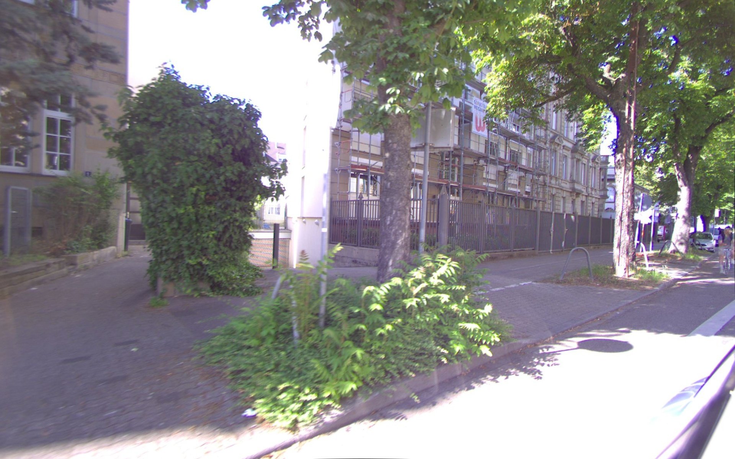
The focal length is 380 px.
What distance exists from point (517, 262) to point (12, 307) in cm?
1286

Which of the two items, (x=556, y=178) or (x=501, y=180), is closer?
(x=501, y=180)

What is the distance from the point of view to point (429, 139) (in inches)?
235

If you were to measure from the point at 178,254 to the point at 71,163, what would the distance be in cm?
669

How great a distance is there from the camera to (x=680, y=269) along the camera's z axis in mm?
14369

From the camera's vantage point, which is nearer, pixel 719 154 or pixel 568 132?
pixel 719 154

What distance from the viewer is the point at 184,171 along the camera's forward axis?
5215 millimetres

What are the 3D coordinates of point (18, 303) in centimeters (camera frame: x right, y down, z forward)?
(-493, 109, 545)

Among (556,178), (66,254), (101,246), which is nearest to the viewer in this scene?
(66,254)

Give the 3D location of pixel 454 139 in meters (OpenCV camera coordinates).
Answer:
(1.48, -1.33, 6.12)

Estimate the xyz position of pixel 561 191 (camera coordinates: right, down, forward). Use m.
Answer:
(18.18, -2.98, 34.74)

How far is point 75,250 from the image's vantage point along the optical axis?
8.62m

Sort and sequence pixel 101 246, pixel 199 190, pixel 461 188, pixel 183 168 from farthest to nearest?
pixel 461 188
pixel 101 246
pixel 199 190
pixel 183 168

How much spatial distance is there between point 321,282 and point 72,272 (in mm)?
5161

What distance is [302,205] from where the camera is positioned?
79.1 ft

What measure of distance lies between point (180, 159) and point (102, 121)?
5.24 ft

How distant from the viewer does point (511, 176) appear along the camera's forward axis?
92.7ft

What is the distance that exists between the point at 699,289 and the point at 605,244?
16021mm

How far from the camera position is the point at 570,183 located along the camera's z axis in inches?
1450

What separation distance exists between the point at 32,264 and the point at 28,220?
3.60m

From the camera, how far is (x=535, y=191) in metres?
30.9

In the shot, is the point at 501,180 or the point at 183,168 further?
the point at 501,180

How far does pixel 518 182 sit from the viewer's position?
95.6ft
